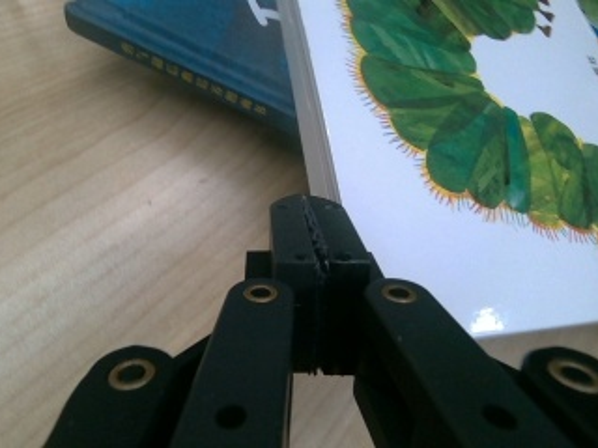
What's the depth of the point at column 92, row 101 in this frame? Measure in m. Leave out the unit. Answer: 0.134
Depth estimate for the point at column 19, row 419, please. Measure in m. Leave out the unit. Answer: 0.098
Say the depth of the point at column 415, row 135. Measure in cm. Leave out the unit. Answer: 10.4
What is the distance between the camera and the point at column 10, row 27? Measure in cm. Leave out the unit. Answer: 13.3
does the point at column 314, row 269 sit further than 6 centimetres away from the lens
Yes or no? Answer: yes
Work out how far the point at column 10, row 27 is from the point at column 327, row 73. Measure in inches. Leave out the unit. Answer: 4.6
